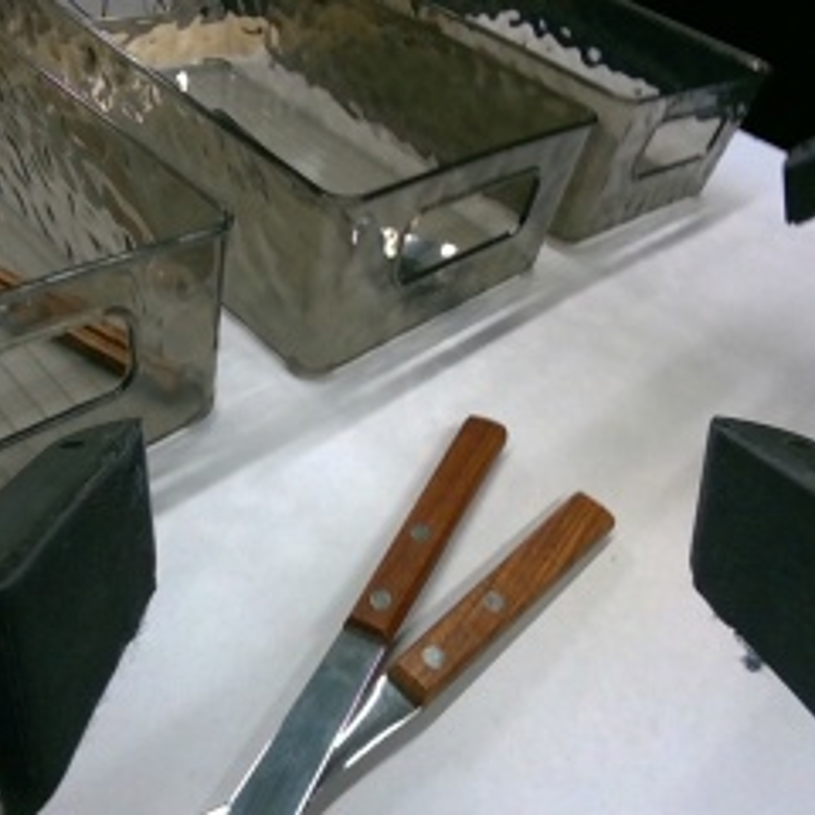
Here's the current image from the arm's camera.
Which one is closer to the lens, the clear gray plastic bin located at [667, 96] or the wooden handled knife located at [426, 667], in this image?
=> The wooden handled knife is closest.
